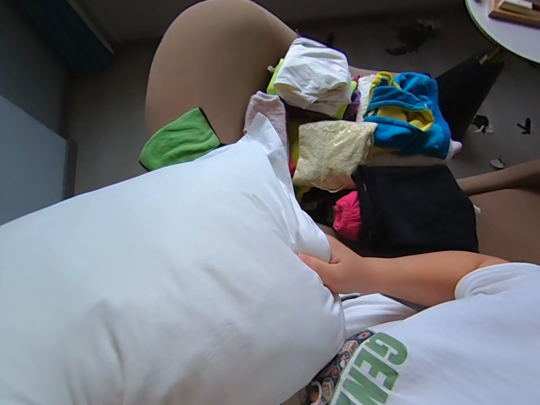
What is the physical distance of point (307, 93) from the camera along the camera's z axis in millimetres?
785

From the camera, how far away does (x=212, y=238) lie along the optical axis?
249 mm

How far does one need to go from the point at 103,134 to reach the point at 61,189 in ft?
1.35

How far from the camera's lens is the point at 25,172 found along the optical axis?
118.9 cm

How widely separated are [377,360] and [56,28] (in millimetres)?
1866

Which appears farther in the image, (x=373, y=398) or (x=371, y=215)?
(x=371, y=215)

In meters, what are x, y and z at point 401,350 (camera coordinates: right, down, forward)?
(0.115, 0.129, 0.228)

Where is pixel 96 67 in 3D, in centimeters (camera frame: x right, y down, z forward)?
(-98.9, -76.8, 148.6)

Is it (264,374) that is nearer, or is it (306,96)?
(264,374)

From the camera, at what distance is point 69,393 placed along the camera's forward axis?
0.569ft

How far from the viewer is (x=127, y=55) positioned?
1.59 metres

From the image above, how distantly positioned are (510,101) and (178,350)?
2074 mm

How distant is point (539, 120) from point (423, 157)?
132.8 cm

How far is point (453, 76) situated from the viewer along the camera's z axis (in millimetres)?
1491

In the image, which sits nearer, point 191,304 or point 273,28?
point 191,304

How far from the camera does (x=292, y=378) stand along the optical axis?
0.750 feet

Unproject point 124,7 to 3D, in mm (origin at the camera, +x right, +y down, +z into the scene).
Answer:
(-812, -1090, 1455)

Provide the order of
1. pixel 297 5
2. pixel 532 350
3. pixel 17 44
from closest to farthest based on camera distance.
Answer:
1. pixel 532 350
2. pixel 17 44
3. pixel 297 5

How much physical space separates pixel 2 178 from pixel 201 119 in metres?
1.07

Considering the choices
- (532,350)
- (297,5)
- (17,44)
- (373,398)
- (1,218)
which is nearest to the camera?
(532,350)

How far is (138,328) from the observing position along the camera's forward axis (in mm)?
191

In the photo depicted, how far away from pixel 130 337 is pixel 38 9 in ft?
5.71

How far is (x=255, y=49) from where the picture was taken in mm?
832
